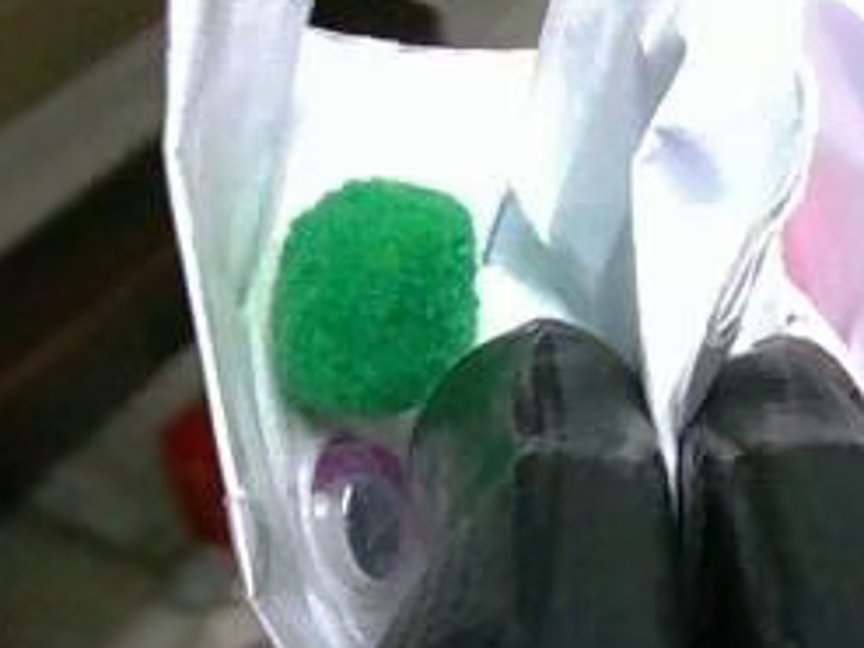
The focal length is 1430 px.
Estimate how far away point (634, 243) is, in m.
0.091
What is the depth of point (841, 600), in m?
0.065
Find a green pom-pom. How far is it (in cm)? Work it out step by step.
Pixel: (379, 264)
Endpoints: (374, 180), (374, 415)
Size in the image = 415 − 180 = 235 px
Actual size ≈ 2.0 cm
Distance = focal length × actual size / size in the image = 1430 × 2.0 / 235 = 12.2 cm
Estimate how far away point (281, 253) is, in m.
0.119
